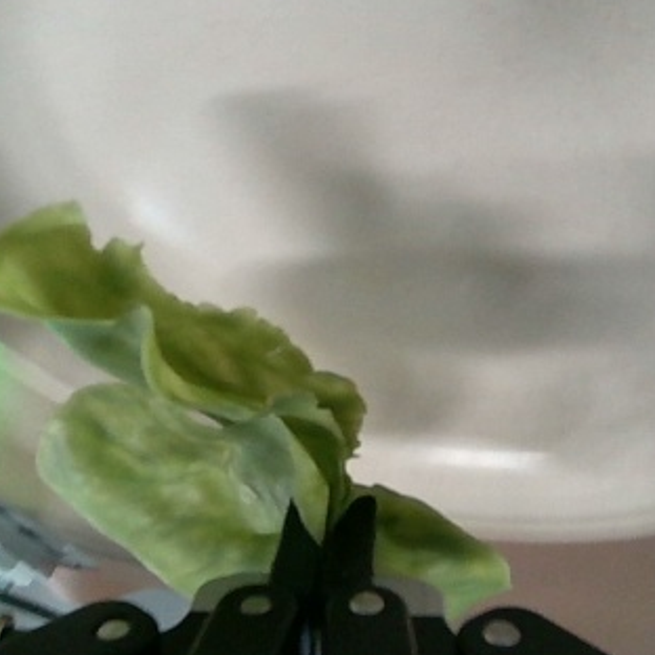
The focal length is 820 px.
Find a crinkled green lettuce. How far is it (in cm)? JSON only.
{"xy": [181, 458], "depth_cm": 16.7}
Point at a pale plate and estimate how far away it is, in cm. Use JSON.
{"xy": [439, 72], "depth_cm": 12.5}
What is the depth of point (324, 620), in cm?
11.6
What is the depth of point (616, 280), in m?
0.153
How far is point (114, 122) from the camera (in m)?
0.155
